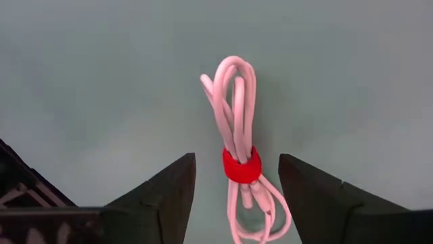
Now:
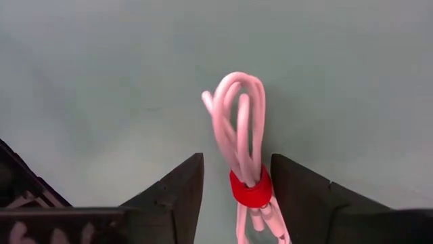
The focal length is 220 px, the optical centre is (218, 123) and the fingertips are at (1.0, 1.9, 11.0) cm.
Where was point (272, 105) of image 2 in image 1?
[263, 91]
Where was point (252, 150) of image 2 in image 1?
[245, 128]
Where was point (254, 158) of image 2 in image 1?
[246, 135]
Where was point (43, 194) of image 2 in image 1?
[36, 187]
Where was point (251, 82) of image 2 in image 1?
[245, 66]
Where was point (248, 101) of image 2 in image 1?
[243, 83]
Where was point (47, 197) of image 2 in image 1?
[41, 189]
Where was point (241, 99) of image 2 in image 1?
[237, 81]
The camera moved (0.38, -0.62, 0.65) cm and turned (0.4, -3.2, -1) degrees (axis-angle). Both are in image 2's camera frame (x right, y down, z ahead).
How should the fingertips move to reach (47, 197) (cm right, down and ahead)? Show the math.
In image 1: (41, 189)
Lens distortion: small
Without the rotation = (41, 189) rotated by (-0.4, 3.2, 1) degrees = (59, 185)
Shift in x = 59 - 47 = 12 px
Pixels from centre = 59 - 218 = -159 px
Depth = (focal length * move right - pixels from centre * move ahead) / shift = (220 * 0.38 - (-159) * 0.65) / 12 = (83.6 - (-103.35)) / 12 = 186.95 / 12 = 15.6 cm
Right of the camera ~ -12.3 cm
Down from the camera ~ 5.3 cm
From the fingertips = (right, down, depth) - fingertips = (-12.3, 5.3, 15.6) - (1.0, 1.9, 11.0) = (-13.3, 3.4, 4.6) cm
Would closing now pinch that exact spot? no
